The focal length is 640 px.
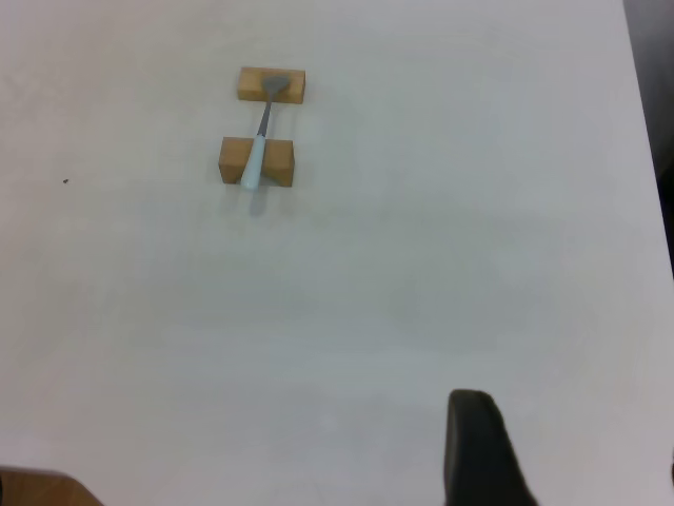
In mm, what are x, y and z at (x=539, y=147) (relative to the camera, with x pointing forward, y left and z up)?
(588, -190, 102)

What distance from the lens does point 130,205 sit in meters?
0.555

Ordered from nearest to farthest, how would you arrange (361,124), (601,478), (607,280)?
1. (601,478)
2. (607,280)
3. (361,124)

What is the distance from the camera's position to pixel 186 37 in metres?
0.653

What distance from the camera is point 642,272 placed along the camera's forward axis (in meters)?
0.526

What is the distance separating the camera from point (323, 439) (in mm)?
459

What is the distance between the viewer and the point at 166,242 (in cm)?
53.7

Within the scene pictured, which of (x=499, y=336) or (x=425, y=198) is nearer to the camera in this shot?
(x=499, y=336)

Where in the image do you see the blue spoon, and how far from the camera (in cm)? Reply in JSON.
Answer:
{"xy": [258, 141], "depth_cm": 54.9}

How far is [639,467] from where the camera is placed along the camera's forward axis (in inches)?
17.78

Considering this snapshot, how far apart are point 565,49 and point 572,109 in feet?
0.261

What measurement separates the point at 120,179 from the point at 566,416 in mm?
413

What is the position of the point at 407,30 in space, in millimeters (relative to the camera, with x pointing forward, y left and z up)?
(661, -77, 235)

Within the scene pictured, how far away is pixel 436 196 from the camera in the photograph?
0.561m

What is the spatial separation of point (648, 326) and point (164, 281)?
1.256 ft

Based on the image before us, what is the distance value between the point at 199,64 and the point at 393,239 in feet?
0.887

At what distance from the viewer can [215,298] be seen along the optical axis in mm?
513

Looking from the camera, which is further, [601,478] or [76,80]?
[76,80]
